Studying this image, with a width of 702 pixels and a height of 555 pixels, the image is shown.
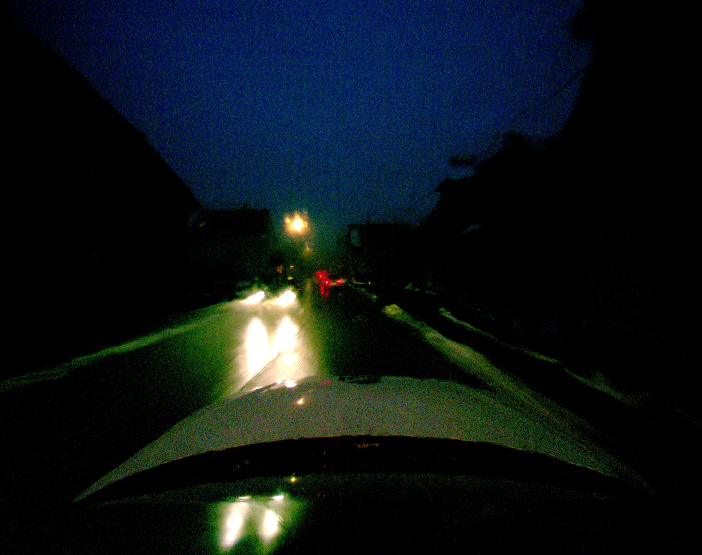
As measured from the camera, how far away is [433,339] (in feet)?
21.0

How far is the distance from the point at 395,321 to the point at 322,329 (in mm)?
2666

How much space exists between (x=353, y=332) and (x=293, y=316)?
3836 mm

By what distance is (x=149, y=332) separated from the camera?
271 inches

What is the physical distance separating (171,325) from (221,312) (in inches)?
121

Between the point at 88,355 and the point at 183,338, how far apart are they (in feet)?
5.89

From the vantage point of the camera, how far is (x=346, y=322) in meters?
8.93

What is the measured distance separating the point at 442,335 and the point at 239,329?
18.6ft

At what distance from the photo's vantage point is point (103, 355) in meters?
5.21

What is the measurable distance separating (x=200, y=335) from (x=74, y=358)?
95.2 inches

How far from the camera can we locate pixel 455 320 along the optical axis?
29.8 ft

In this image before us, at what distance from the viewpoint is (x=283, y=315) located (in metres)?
10.2

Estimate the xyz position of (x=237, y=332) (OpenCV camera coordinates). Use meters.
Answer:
(-3.28, 1.55, 7.30)

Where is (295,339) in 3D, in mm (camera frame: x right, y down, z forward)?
(-1515, 1550, 6543)

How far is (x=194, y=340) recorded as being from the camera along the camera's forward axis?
256 inches

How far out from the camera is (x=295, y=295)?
40.7 ft

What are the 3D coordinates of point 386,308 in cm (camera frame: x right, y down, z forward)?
(129, 135, 1117)

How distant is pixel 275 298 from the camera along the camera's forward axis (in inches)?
476
